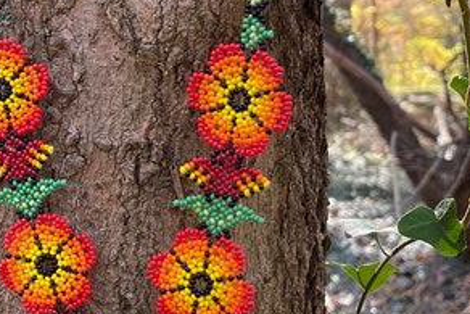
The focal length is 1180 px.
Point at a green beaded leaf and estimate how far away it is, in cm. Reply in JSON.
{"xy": [218, 211], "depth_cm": 42.5}
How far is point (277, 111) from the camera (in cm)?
41.9
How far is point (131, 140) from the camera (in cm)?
42.9
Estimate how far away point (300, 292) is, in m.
0.465
